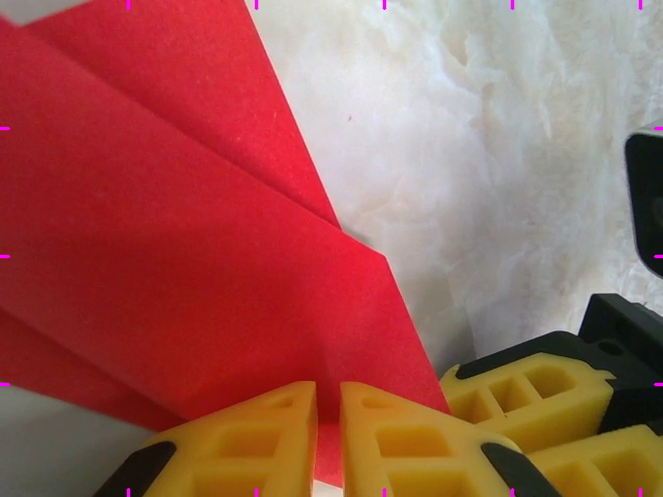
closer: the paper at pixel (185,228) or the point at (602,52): The paper at pixel (185,228)
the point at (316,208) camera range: 0.089m
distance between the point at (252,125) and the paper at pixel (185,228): 0.023m
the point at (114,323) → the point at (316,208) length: 0.045m
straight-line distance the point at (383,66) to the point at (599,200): 0.183m
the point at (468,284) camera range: 0.138m
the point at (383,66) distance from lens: 0.099m
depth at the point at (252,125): 0.076m
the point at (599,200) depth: 0.221m
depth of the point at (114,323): 0.062m
